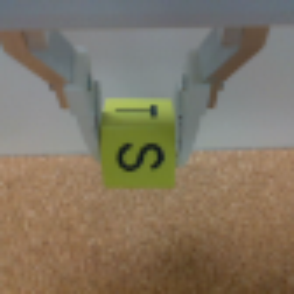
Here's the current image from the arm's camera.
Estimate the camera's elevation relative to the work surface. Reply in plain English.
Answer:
The lens's height over the work surface is 26.5 cm.
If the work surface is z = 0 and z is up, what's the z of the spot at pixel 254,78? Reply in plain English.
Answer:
Relative to the work surface, the height of the spot at pixel 254,78 is 8.6 cm.
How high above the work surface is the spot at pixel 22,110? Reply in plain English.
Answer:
Measured up from the work surface, the spot at pixel 22,110 is at 5.7 cm.
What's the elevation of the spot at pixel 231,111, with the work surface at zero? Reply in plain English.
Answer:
Relative to the work surface, the height of the spot at pixel 231,111 is 4.9 cm.
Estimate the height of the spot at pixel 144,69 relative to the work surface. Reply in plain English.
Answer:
The spot at pixel 144,69 is 9.7 cm above the work surface.
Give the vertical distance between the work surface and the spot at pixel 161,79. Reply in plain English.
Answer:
Measured up from the work surface, the spot at pixel 161,79 is at 8.6 cm.
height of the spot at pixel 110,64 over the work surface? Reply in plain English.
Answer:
The spot at pixel 110,64 is 10.2 cm above the work surface.
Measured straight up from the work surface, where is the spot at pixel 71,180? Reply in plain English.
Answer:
Measured up from the work surface, the spot at pixel 71,180 is at 0.0 cm.
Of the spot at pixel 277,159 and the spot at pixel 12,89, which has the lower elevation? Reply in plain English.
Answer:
Of the spot at pixel 277,159 and the spot at pixel 12,89, the spot at pixel 277,159 is lower.
